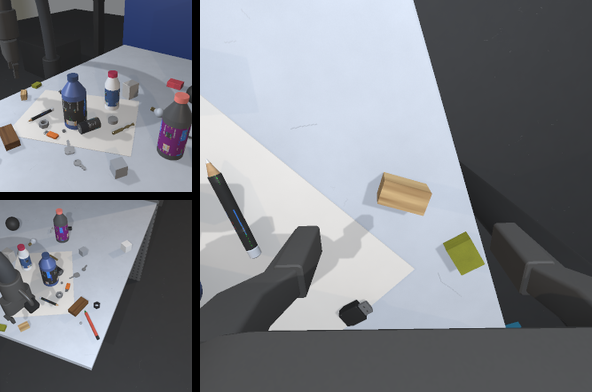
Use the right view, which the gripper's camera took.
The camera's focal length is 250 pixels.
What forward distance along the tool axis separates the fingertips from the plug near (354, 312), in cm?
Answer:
9.1 cm.
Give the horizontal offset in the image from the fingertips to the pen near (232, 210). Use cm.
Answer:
13.5 cm left.
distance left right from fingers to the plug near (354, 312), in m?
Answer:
0.036 m left.
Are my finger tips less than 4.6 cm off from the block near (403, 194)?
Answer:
No.
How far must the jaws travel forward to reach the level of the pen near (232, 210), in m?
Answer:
0.093 m.
